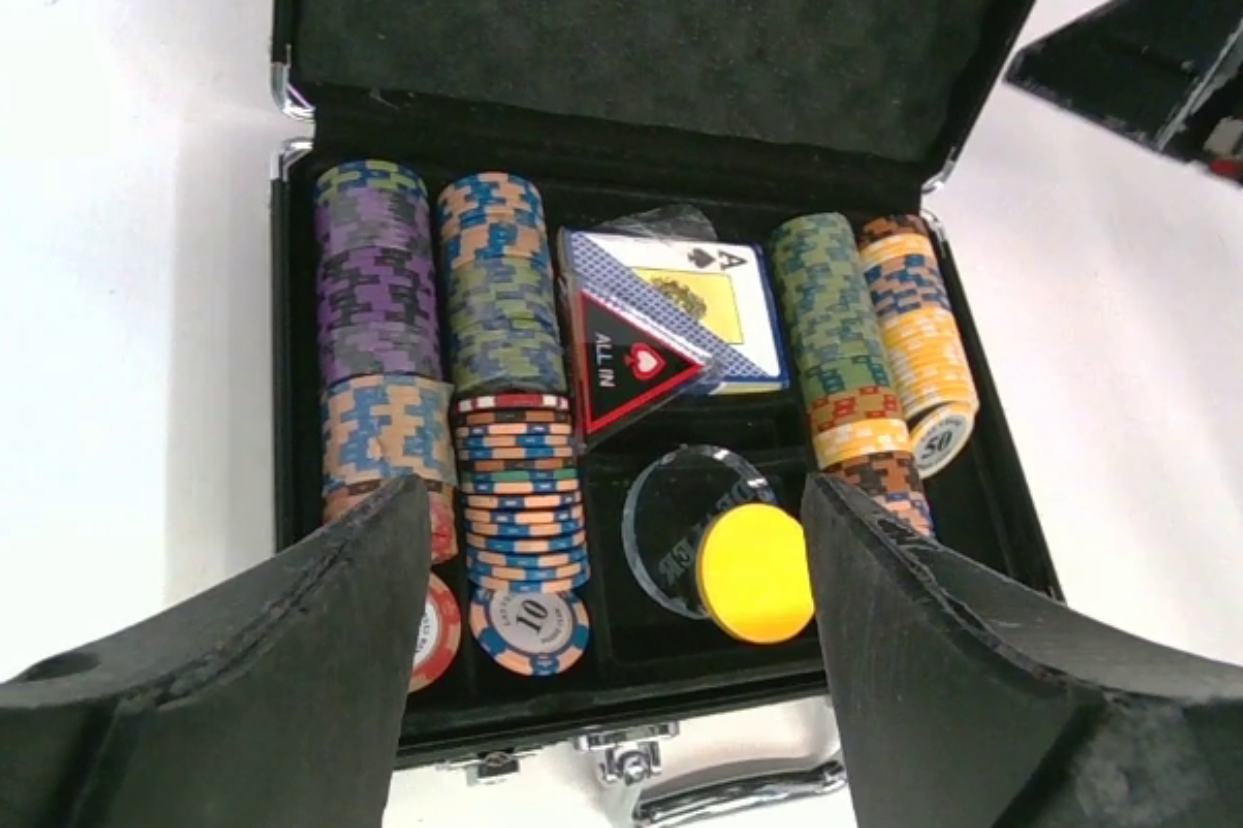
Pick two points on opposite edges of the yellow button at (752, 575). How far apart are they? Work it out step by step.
True size ≈ 4.8 cm
Endpoints: (743, 507), (762, 642)
Size in pixels = √((762 − 743)² + (642 − 507)²) = 136 px
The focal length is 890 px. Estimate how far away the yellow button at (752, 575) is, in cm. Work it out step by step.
Distance = focal length × true size ÷ size in pixels = 890 × 4.8 ÷ 136 = 31.4 cm
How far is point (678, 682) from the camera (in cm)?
28.0
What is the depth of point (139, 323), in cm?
29.7
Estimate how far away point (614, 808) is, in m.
0.291
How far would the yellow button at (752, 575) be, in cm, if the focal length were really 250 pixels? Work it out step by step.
Distance = focal length × true size ÷ size in pixels = 250 × 4.8 ÷ 136 = 8.8 cm
